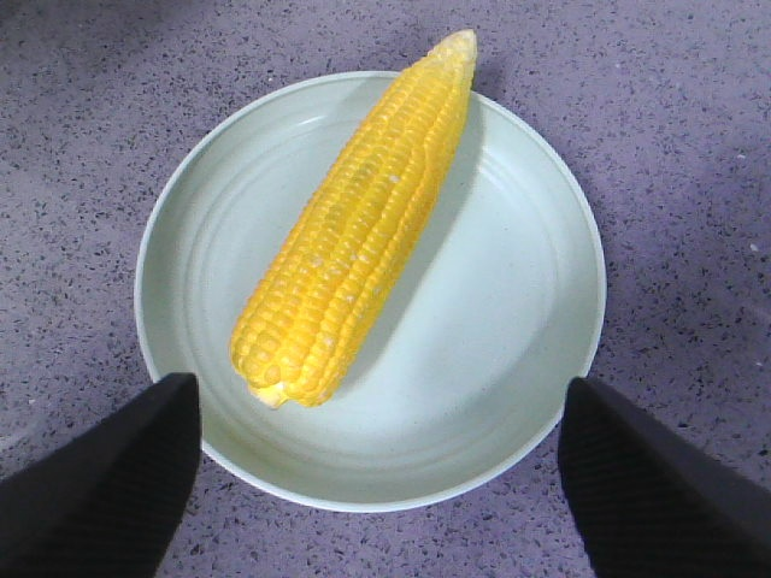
Query: Is the tool tip closer to the white plate at 451,391 or the cob at 306,319?
Result: The cob
